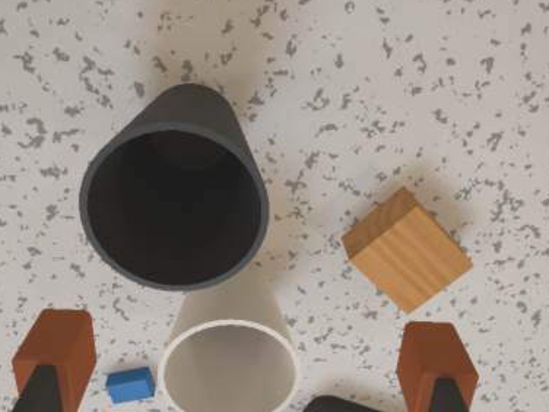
Question: Looking at this photo, what's the depth of the block located at (405, 252)? (Unit: mm) Answer in JSON.
Answer: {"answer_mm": 310}

Question: Can you measure the block located at (405, 252) to the cup located at (229, 357)? (Unit: mm) Answer in JSON.
Answer: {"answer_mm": 122}

Question: How far does the cup located at (229, 357) lie from the point of view of this shot? (Unit: mm) Answer in JSON.
Answer: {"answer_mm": 330}

